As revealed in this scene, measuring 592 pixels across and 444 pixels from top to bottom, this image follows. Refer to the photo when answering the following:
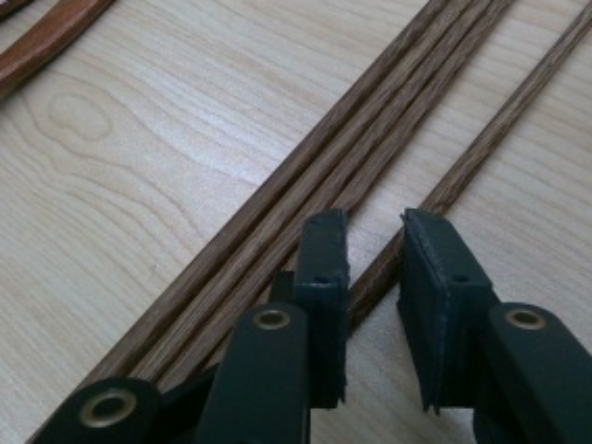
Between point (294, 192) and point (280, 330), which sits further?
point (294, 192)

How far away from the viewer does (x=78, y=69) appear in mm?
154

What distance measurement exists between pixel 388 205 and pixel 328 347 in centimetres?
5.6

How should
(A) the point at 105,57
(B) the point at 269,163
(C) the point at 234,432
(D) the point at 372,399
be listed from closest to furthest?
(C) the point at 234,432
(D) the point at 372,399
(B) the point at 269,163
(A) the point at 105,57

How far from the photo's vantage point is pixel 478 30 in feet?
0.437

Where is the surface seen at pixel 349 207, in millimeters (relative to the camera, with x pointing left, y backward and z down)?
(-14, -117, -4)

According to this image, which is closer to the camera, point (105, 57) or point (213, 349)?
point (213, 349)

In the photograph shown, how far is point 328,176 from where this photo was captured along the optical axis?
122mm

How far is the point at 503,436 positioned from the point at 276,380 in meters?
0.033

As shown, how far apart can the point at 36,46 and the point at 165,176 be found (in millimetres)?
65

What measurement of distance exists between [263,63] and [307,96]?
0.020 metres

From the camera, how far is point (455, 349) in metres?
0.071

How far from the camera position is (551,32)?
133 mm

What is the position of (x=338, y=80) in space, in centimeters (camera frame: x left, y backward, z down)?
(-1.3, -13.7, -4.3)

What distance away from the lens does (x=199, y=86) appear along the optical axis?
14.4 cm

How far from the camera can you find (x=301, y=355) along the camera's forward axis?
0.061m

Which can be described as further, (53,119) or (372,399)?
(53,119)

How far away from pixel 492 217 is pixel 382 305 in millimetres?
37

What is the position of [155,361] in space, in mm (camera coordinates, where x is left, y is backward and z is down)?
(33, -110, 33)

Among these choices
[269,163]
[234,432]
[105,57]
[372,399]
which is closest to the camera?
[234,432]

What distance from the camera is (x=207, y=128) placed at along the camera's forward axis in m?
0.138

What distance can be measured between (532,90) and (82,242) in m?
0.135

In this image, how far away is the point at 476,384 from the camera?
0.231ft
